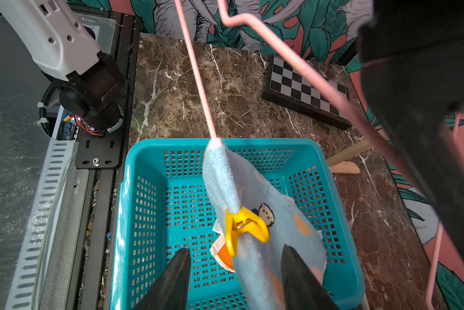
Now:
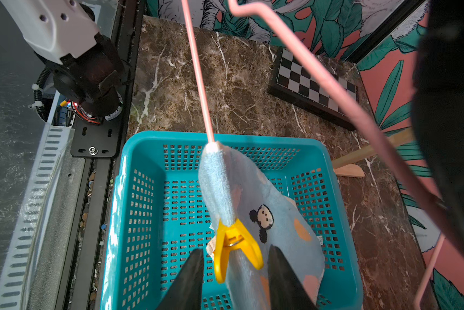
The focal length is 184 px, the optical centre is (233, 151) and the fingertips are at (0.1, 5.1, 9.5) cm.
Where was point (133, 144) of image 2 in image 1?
[136, 151]
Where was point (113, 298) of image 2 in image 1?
[122, 300]
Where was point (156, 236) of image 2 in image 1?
[160, 241]
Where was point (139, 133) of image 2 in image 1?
[141, 141]
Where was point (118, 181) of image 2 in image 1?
[122, 188]
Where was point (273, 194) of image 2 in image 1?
[272, 193]
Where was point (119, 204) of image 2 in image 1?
[125, 209]
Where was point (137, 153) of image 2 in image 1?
[139, 160]
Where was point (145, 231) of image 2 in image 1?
[149, 236]
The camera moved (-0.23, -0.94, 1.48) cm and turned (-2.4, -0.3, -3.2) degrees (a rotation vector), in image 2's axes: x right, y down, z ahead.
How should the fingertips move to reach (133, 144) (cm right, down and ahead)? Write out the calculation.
Same point in image 1: (136, 151)
Lens distortion: small
With the camera's turn undone = (136, 151) rotated by (2.4, 0.3, 3.2) degrees = (137, 138)
Parallax in y = 138 − 144 = -6 px, too small to triangulate
Estimated depth ≈ 25.5 cm
Right of the camera = (x − centre x) × depth ÷ focal length = (133 − 233) × 25.5 ÷ 184 = -13.9 cm
Down from the camera = (y − centre y) × depth ÷ focal length = (144 − 151) × 25.5 ÷ 184 = -1.0 cm
Offset = (right, down, depth) − fingertips = (-13.9, -1.0, 25.5) − (0.1, 5.1, 9.5) = (-14.0, -6.1, 16.0) cm
Between the fingers? no
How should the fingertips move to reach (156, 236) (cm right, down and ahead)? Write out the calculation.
Same point in image 1: (160, 241)
Lens distortion: small
With the camera's turn undone = (160, 241) rotated by (2.4, 0.3, 3.2) degrees = (158, 227)
Parallax in y = 227 − 236 = -9 px, too small to triangulate
Estimated depth ≈ 31.0 cm
Right of the camera ≈ -13.0 cm
Down from the camera ≈ 13.3 cm
Offset = (right, down, depth) − fingertips = (-13.0, 13.3, 31.0) − (0.1, 5.1, 9.5) = (-13.1, 8.2, 21.5) cm
Between the fingers? no
